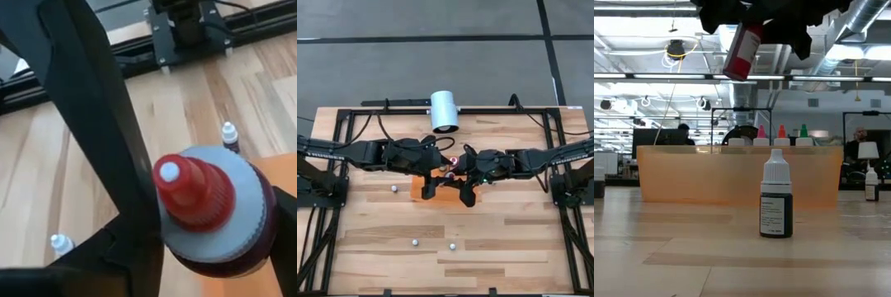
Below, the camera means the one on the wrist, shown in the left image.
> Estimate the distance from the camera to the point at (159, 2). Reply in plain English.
About 48.4 centimetres.
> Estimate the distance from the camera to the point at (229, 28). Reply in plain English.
About 53.6 centimetres.
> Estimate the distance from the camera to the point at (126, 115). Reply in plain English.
About 7.1 centimetres.
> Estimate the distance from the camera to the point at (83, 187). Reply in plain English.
About 43.0 centimetres.
